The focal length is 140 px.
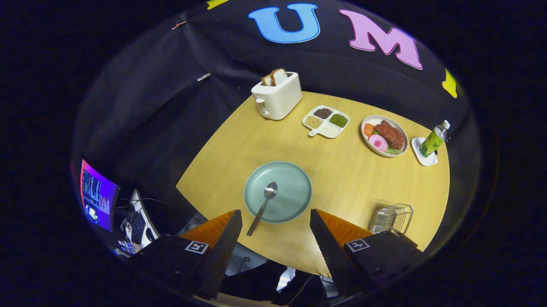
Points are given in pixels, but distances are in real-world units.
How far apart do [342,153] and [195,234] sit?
0.465m

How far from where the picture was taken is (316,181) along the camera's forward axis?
404 mm

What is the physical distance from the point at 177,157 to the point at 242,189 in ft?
2.378

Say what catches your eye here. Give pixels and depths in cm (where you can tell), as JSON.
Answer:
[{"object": "monitor", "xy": [98, 195]}, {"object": "pale green plate", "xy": [295, 183], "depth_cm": 41.0}, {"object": "metal spoon", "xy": [264, 205], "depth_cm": 38.2}, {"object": "wire cutlery holder", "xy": [392, 218]}, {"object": "green bottle", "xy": [433, 140]}, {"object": "white toaster", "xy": [277, 97], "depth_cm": 47.6}]

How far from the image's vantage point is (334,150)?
0.451m

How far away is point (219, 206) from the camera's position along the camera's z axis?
1.386 feet

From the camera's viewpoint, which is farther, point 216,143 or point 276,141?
point 216,143

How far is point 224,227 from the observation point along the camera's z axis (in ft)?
0.337

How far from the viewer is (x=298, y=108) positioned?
62.5cm

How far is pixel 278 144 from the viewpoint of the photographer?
20.52 inches

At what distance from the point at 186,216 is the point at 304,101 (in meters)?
1.444

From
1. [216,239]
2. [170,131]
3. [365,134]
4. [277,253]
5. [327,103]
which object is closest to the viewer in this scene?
[216,239]

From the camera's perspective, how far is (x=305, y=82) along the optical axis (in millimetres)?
646

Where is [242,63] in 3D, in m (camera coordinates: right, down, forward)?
(-0.208, -0.671, 0.638)

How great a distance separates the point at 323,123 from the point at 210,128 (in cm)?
85.6

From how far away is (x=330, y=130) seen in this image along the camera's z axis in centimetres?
48.9

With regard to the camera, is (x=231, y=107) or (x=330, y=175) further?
(x=231, y=107)

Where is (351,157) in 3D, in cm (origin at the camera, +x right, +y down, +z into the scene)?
(24.7, -0.5, 41.9)
